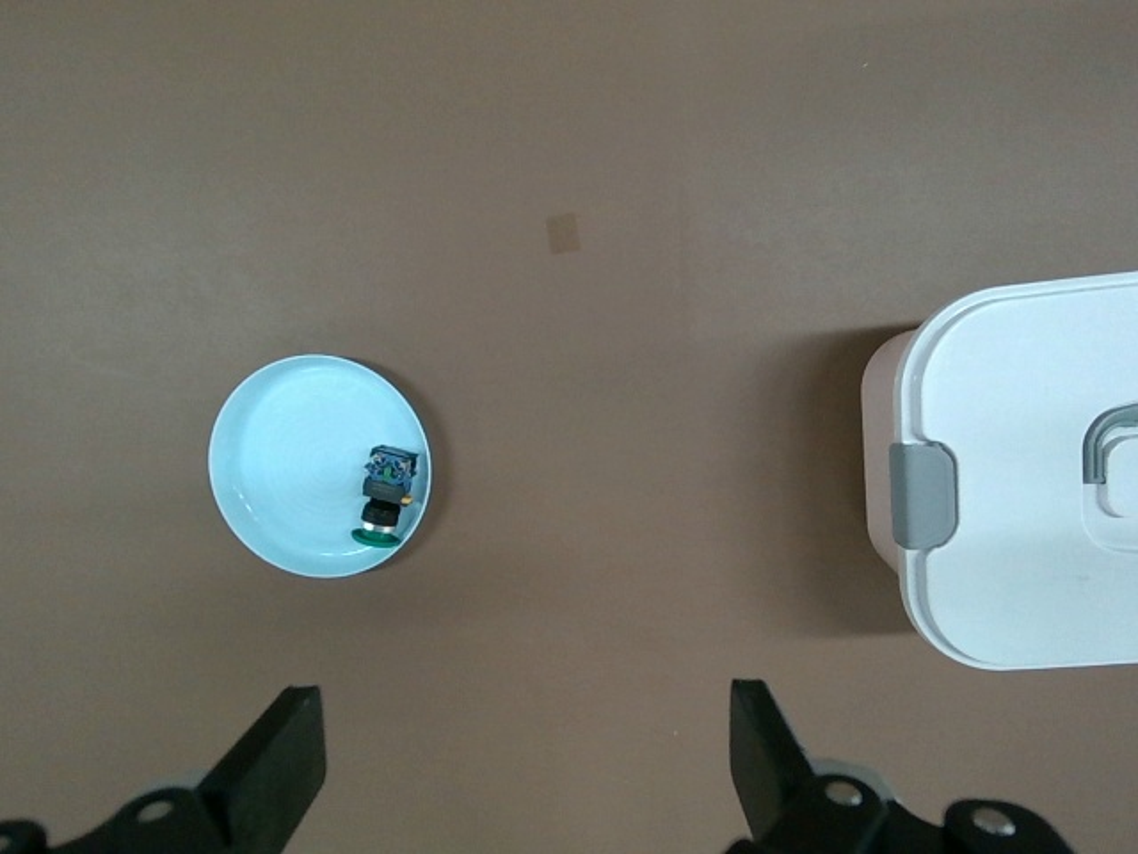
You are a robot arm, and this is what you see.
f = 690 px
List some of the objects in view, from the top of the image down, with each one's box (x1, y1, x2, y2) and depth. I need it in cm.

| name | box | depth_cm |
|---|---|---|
| white plastic storage box | [862, 274, 1138, 669] | 40.1 |
| light blue plate | [208, 356, 432, 578] | 57.6 |
| small toy figure | [352, 445, 418, 548] | 54.6 |

